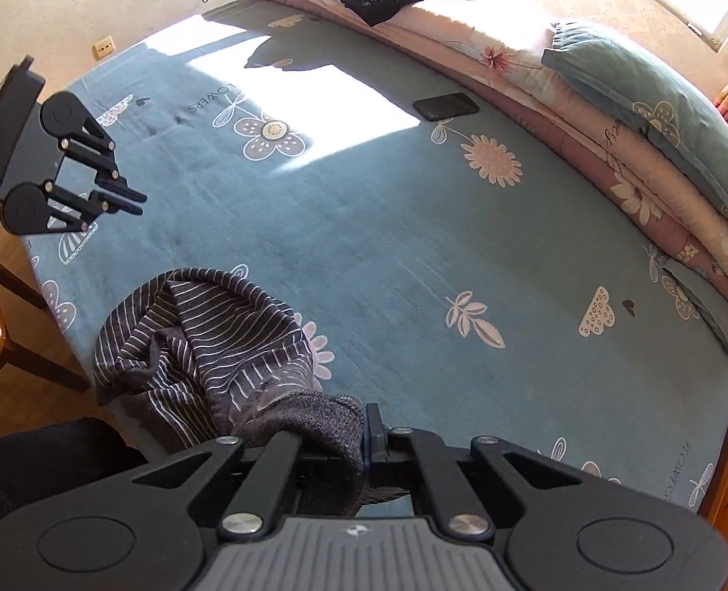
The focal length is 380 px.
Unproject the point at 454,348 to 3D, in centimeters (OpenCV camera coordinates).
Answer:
(14.5, 8.3, 59.7)

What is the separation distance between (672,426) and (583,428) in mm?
275

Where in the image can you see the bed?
(421,259)

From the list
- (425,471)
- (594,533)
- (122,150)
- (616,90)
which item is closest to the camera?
(594,533)

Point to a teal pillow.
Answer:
[669, 125]

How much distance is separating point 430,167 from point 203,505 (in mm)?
771

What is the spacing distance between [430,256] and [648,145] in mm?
620

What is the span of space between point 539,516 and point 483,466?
25 mm

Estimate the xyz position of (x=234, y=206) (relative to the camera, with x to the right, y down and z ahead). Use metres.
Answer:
(-0.234, -0.165, 0.656)

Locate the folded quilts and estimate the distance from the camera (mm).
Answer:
[602,141], 730 mm

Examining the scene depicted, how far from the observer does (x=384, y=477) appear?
9.3 cm

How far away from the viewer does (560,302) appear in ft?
2.165

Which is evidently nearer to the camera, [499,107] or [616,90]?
[616,90]

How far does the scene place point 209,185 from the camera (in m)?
0.670

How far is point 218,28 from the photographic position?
3.069 ft

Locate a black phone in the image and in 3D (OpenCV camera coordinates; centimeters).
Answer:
(446,106), at (20.1, -46.6, 84.7)

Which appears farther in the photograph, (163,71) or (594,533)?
(163,71)

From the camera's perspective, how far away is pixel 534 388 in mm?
583

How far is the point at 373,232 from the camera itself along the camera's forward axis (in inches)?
26.17

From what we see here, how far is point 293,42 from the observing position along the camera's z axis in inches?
35.79

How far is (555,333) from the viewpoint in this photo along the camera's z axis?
63.2cm
